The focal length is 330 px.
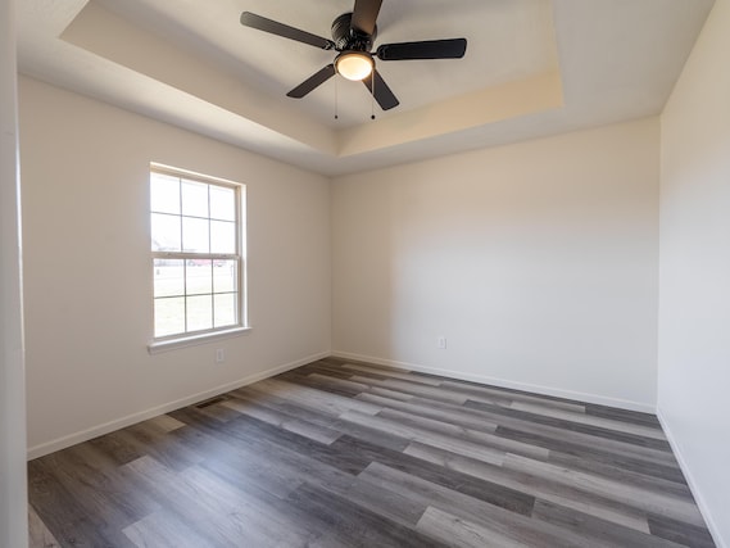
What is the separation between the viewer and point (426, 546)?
147cm

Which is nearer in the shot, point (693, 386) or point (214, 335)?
point (693, 386)

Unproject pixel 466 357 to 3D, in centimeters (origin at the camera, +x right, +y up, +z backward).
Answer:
(106, -87, -347)

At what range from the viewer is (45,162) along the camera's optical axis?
2.11 metres

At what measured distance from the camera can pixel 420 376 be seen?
11.8 ft

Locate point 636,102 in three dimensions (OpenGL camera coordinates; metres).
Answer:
(1.98, 1.25, -2.43)

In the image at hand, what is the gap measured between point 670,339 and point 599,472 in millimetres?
1063

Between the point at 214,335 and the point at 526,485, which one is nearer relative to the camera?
the point at 526,485

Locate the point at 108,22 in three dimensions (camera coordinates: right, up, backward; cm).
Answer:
(-148, 145, -189)

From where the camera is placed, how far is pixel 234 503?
5.62 feet

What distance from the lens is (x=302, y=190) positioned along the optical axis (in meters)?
4.00

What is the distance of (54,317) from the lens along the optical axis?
2.16m

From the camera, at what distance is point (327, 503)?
1.72 metres

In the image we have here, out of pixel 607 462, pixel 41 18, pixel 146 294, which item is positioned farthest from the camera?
pixel 146 294

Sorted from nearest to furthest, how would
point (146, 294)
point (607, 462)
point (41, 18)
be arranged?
point (41, 18) → point (607, 462) → point (146, 294)

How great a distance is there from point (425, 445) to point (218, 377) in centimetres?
201

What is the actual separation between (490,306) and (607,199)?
1.34 meters

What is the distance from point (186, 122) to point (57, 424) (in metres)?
2.36

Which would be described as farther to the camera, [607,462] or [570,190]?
[570,190]

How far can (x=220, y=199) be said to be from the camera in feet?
10.6

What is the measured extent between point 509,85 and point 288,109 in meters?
1.89

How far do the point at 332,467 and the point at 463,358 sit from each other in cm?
195

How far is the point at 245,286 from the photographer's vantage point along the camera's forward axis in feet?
11.1
